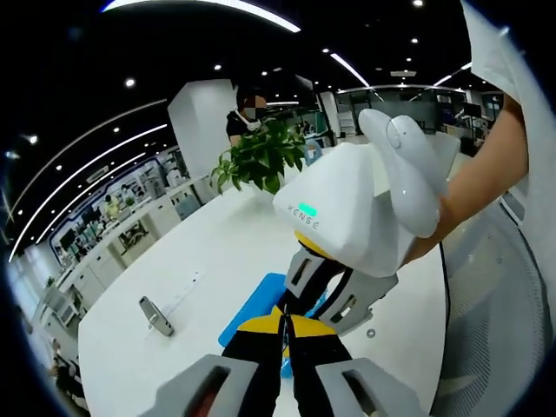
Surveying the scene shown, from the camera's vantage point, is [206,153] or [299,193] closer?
[299,193]

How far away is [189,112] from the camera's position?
2218mm

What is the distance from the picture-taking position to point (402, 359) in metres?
0.173

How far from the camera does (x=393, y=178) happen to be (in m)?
0.056

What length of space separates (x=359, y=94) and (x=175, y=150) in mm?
5648

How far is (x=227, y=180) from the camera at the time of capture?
2.130ft

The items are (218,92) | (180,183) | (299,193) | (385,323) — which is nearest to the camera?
(299,193)

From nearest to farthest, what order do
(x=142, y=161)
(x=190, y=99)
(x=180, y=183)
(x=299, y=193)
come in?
1. (x=299, y=193)
2. (x=190, y=99)
3. (x=180, y=183)
4. (x=142, y=161)

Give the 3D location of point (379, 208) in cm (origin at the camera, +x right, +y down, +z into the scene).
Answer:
(3.6, -0.6, 6.6)

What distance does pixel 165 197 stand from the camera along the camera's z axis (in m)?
2.093

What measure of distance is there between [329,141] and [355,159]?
2192mm

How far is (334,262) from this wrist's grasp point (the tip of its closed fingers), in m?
0.050

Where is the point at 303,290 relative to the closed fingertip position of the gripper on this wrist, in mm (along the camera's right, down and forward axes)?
(10, -2, 33)

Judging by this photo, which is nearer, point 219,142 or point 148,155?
point 219,142

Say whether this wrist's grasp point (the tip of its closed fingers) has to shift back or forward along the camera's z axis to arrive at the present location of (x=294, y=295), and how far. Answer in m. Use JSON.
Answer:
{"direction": "forward", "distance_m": 0.039}

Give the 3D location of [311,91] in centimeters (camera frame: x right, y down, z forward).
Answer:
(27.3, -152.7, 169.9)

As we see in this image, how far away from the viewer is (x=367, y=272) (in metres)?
0.074

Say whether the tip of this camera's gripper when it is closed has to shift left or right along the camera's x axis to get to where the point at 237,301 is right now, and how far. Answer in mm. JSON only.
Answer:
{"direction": "left", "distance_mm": 115}

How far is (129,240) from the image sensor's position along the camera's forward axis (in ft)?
9.735

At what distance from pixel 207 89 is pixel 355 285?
10.924ft

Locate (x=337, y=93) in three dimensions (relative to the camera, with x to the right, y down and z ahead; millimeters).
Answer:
(1525, -4011, 4429)

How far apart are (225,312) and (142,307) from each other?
220mm

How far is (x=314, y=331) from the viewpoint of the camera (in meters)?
0.086

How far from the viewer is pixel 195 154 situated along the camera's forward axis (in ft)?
8.853

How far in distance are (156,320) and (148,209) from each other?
2235 mm

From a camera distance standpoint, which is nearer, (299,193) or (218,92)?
(299,193)

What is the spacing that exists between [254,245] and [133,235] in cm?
424.5
